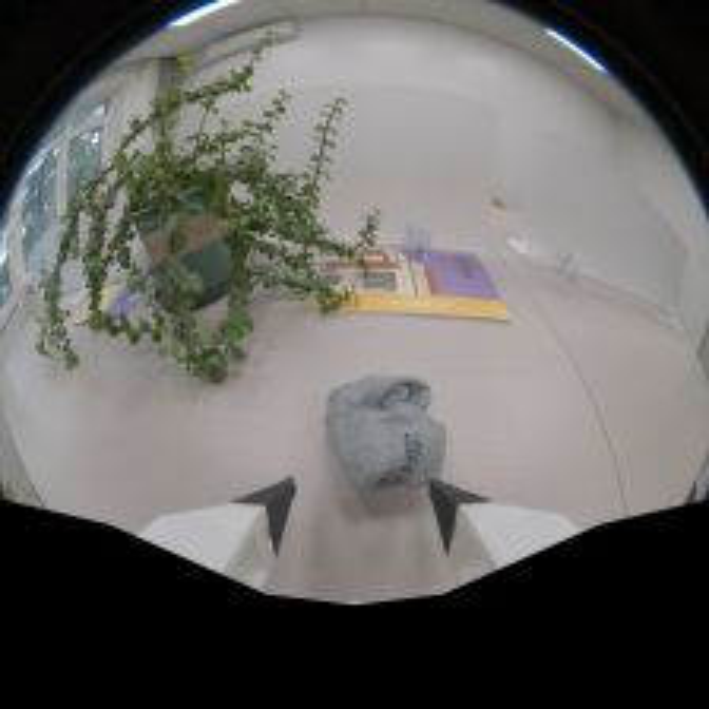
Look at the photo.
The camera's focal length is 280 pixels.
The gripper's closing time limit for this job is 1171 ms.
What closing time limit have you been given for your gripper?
1171 ms
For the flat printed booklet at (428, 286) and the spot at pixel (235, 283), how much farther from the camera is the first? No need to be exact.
6 centimetres
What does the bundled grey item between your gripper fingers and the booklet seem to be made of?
Soft knitted fabric
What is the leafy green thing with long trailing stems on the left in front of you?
It is a potted plant.
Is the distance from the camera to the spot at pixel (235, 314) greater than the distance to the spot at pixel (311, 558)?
Yes
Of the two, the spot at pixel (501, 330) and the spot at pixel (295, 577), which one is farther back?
The spot at pixel (501, 330)
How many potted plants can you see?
One
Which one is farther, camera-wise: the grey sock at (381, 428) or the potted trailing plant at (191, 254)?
The potted trailing plant
